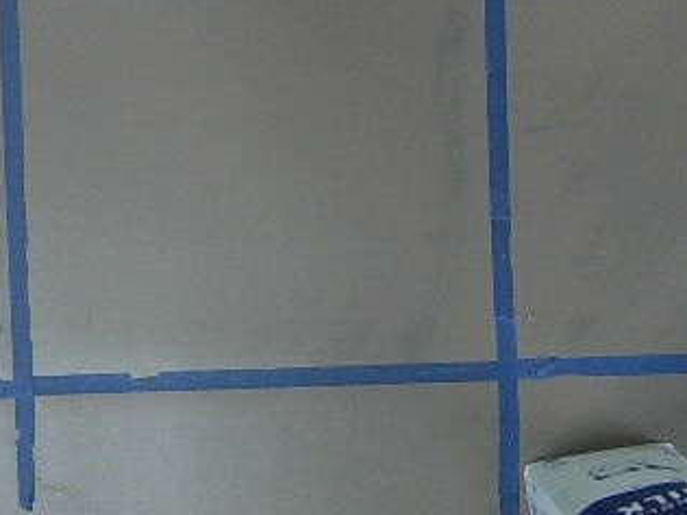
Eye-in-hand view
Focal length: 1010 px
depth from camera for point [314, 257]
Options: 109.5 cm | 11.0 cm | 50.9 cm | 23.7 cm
50.9 cm
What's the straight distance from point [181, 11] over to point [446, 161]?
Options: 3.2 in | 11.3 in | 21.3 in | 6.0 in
6.0 in
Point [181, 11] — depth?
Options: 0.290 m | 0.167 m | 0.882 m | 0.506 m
0.506 m
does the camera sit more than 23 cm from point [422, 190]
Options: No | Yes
Yes
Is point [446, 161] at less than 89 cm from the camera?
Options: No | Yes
Yes
